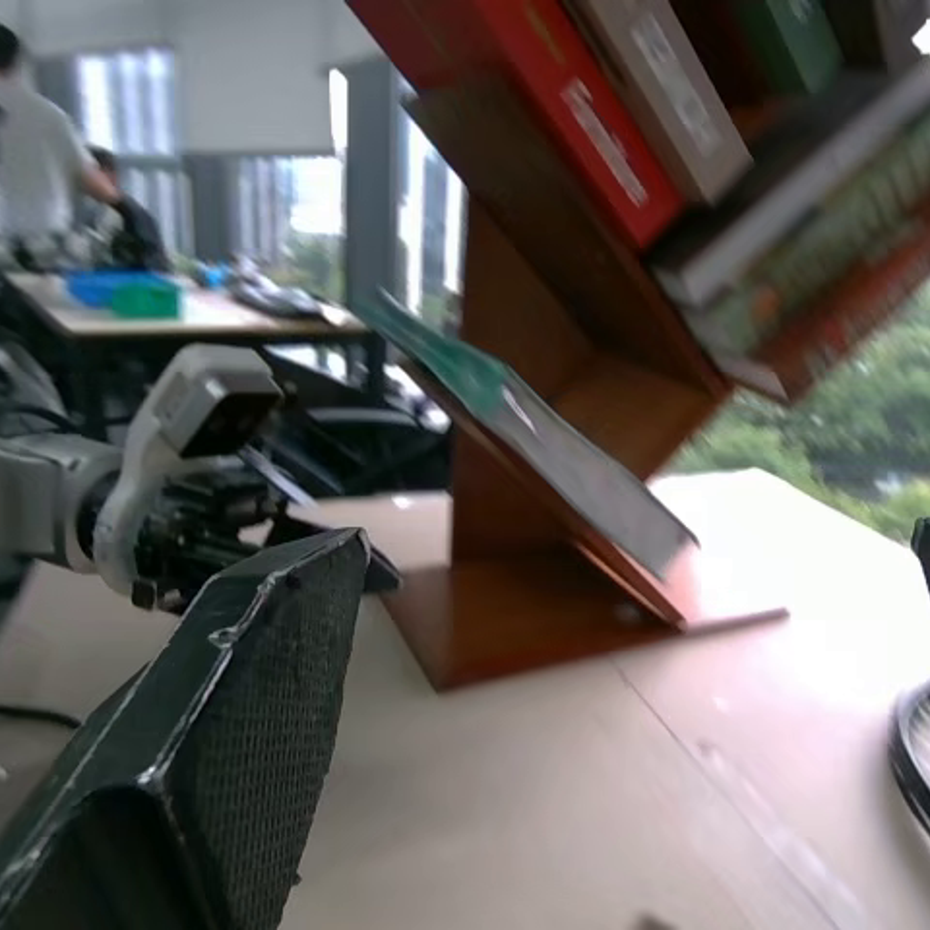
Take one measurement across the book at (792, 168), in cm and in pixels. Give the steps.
Physical span ~ 16.3 cm
Opposite edges: (663, 286), (891, 79)
Span in pixels = sqrt((891 - 663)**2 + (286 - 79)**2) = 308 px
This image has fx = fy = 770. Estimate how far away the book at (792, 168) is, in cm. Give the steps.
Depth = focal length * physical span / span in pixels = 770 * 16.3 / 308 = 40.8 cm
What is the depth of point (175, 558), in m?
0.357
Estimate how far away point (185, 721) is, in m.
0.061
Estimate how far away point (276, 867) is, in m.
0.071
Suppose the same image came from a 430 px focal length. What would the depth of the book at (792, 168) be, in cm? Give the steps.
Depth = focal length * physical span / span in pixels = 430 * 16.3 / 308 = 22.8 cm
